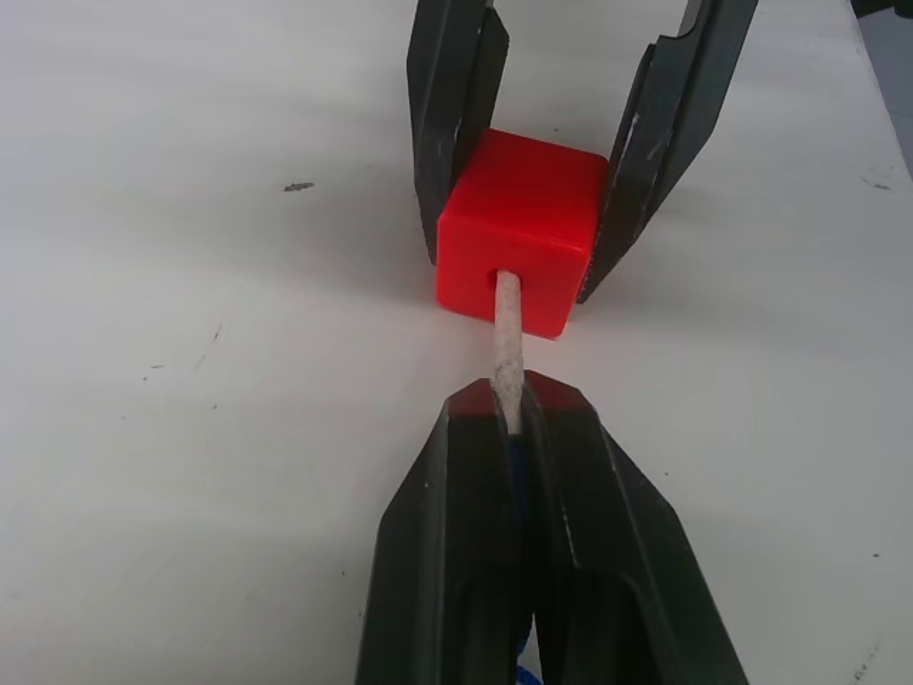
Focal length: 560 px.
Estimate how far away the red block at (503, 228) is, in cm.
10.2
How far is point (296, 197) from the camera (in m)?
0.140
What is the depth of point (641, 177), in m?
0.102
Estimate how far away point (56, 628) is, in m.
0.088
